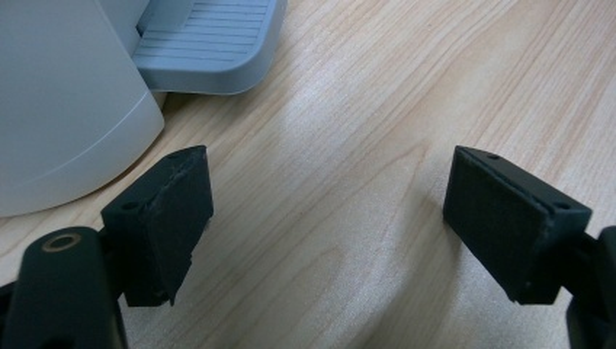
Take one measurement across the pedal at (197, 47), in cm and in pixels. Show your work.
Real size ≈ 4.1 cm
Edge pixels: (137, 47), (276, 47)
Size in pixels = 276 - 137 = 139 px
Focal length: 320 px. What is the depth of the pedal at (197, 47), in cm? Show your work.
Distance from the camera = focal length × real size / size in pixels = 320 × 4.1 / 139 = 9.4 cm
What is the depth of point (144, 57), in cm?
9.1
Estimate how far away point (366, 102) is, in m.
0.122
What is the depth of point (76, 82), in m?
0.074
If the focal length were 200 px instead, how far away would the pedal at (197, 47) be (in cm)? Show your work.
Distance from the camera = focal length × real size / size in pixels = 200 × 4.1 / 139 = 5.9 cm
